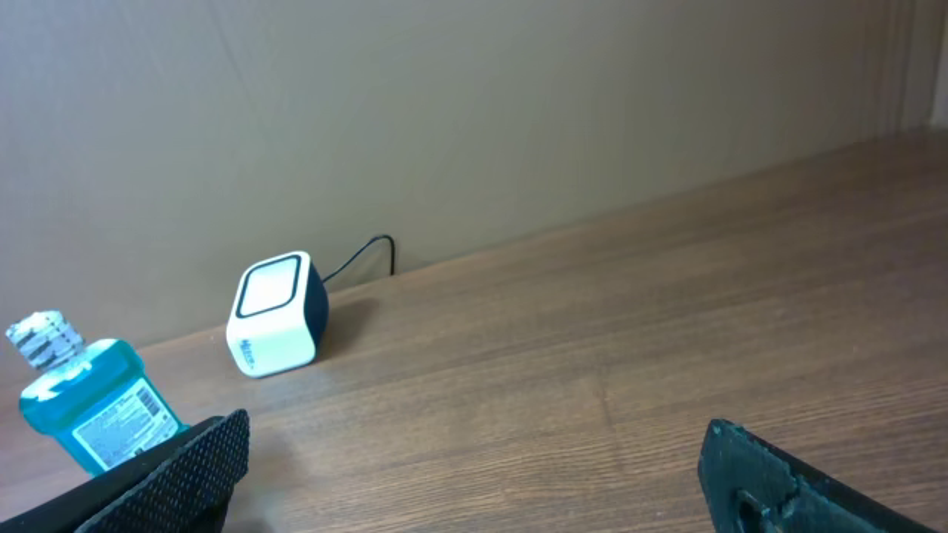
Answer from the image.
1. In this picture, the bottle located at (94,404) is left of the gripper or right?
Left
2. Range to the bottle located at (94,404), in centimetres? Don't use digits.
Thirty-five centimetres
